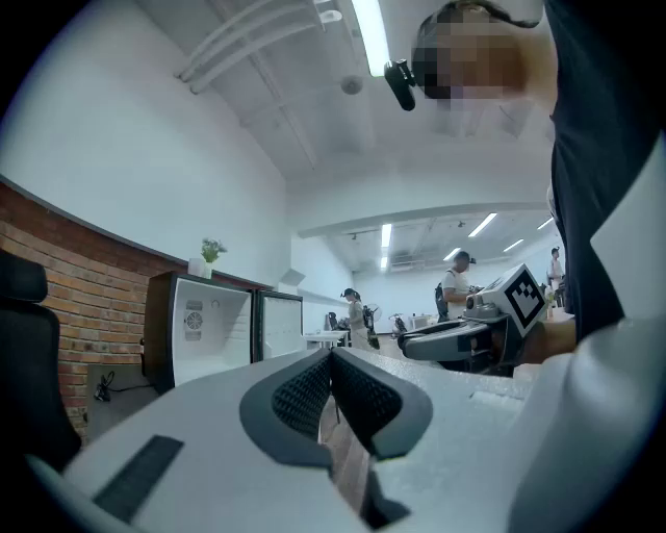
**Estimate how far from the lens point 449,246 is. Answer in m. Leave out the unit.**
4.542

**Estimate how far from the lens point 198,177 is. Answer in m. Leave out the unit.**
0.897

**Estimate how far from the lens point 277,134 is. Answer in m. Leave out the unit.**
1.572

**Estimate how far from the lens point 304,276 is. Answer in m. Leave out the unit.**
2.055

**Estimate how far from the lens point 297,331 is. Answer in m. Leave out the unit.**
0.991

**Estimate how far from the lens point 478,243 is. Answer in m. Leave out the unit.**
3.998

